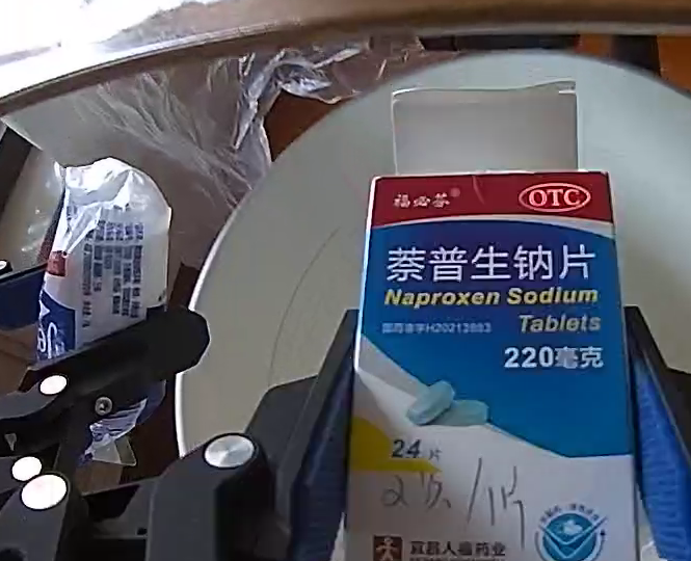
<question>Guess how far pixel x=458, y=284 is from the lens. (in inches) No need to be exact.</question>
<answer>4 in</answer>
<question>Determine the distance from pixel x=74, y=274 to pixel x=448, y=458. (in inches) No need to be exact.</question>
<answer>4 in</answer>
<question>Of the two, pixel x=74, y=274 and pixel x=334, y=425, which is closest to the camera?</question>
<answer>Pixel x=334, y=425</answer>
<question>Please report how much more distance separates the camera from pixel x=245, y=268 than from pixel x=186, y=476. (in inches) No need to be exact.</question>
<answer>9 in</answer>
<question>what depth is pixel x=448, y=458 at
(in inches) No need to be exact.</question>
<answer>4 in</answer>
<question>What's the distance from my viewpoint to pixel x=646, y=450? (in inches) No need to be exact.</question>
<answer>3 in</answer>
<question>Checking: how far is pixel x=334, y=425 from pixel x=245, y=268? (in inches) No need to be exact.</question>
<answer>9 in</answer>
